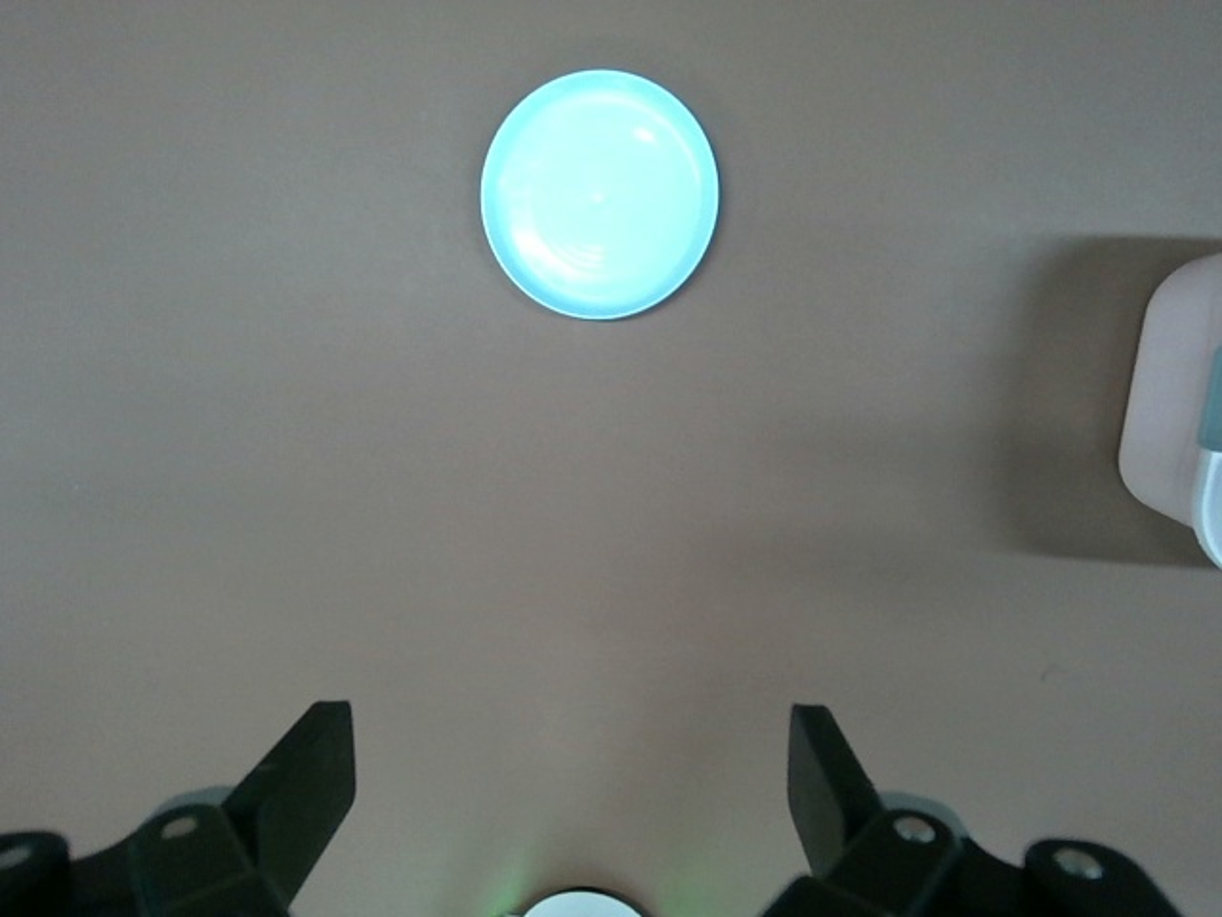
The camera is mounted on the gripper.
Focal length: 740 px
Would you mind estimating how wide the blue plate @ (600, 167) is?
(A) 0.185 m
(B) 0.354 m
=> (A)
